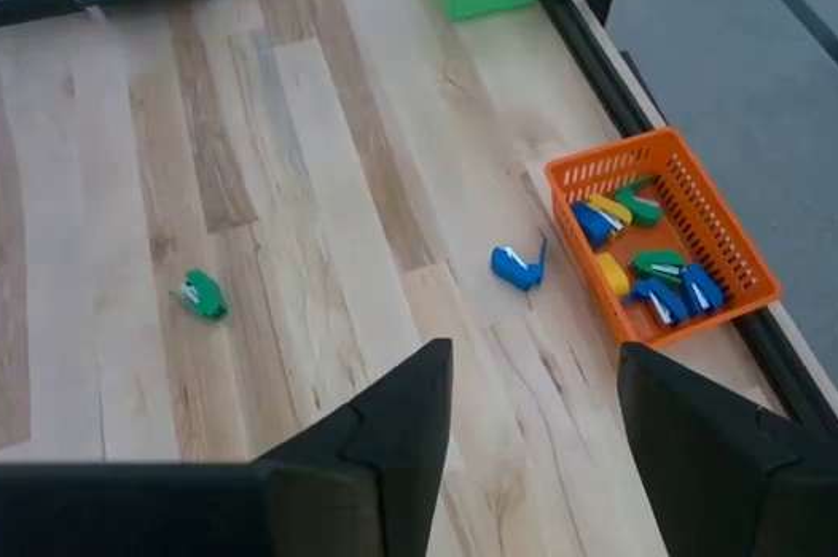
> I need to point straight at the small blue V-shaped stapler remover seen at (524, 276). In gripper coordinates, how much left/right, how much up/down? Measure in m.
0.016 metres right and 0.083 metres down.
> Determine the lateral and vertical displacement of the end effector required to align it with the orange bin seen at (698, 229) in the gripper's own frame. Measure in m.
0.151 metres right and 0.053 metres down.
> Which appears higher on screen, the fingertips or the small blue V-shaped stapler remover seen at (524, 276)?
The small blue V-shaped stapler remover seen at (524, 276).
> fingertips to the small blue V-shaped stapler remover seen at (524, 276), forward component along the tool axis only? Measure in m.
0.266 metres.
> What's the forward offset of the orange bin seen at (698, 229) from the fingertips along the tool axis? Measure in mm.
290 millimetres.
